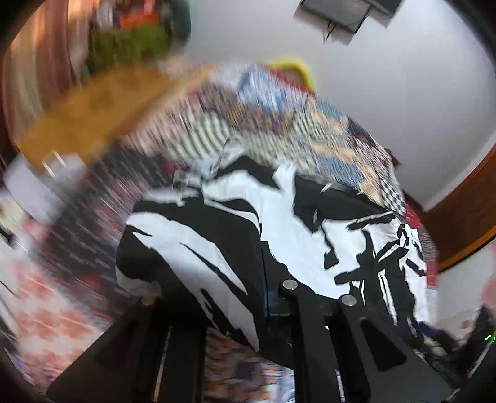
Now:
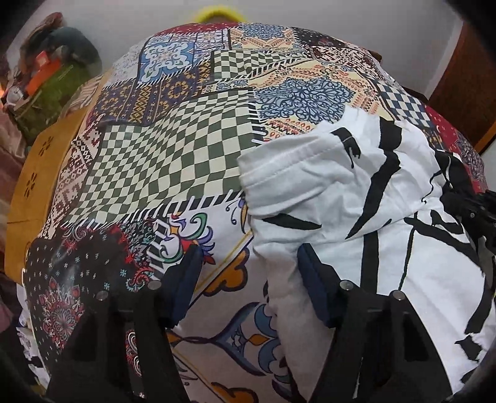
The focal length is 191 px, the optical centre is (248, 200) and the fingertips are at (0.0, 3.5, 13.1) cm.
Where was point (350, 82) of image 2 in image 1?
[366, 173]
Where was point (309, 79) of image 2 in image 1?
[345, 161]
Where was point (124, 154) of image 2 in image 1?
[218, 141]
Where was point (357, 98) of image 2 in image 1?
[367, 184]
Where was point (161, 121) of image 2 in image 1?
[251, 136]
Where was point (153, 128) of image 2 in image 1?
[243, 136]
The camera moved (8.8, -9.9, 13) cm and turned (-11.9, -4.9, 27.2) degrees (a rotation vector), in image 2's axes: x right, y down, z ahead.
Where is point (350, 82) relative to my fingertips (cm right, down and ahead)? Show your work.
In image 1: (366, 173)
Lens distortion: too large to triangulate
Depth: about 19.2 cm
Right of the camera: about 13.6 cm
Down from the camera: about -15.7 cm
From the fingertips = (right, down, depth) - fingertips = (13.6, -15.7, 19.2) - (0.0, 3.5, 13.1) = (13.6, -19.2, 6.1) cm
Between the fingers? no
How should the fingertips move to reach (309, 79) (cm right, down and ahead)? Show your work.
In image 1: (345, 161)
Lens distortion: too large to triangulate
Depth: about 21.9 cm
Right of the camera: about 8.5 cm
Down from the camera: about -16.9 cm
From the fingertips = (right, down, depth) - fingertips = (8.5, -16.9, 21.9) - (0.0, 3.5, 13.1) = (8.5, -20.4, 8.8) cm
Between the fingers? no
